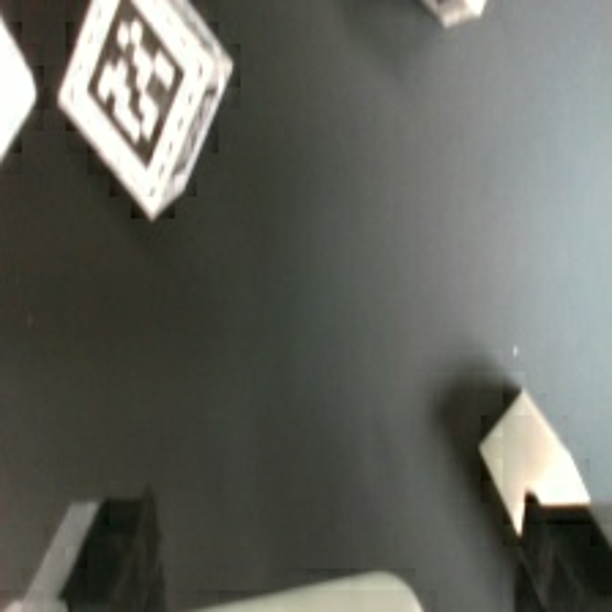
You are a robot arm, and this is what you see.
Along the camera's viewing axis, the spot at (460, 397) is 16.3 centimeters out.
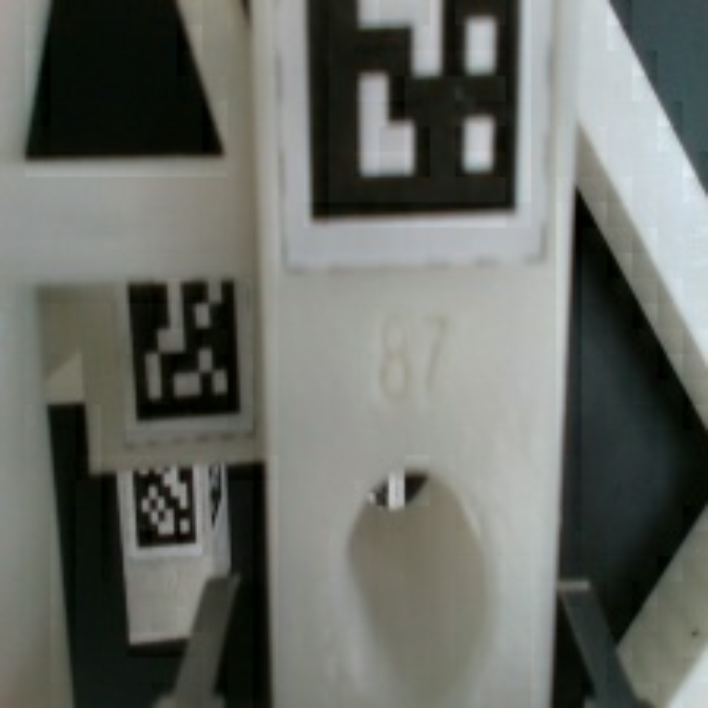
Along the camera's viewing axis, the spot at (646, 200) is 16.6 centimeters out.
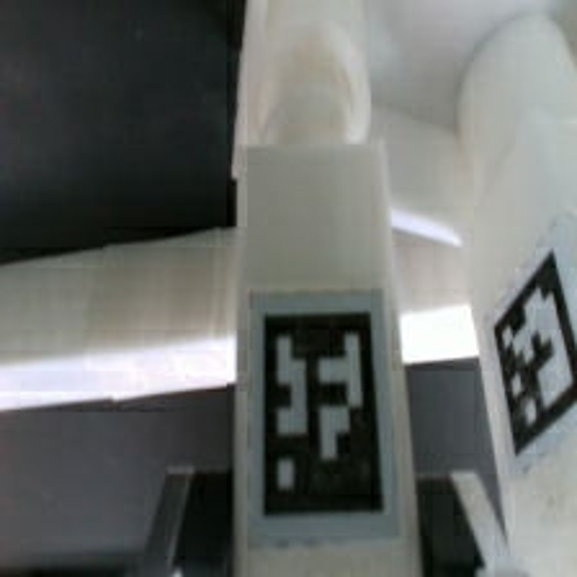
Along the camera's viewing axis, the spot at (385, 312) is 6.7 centimeters out.
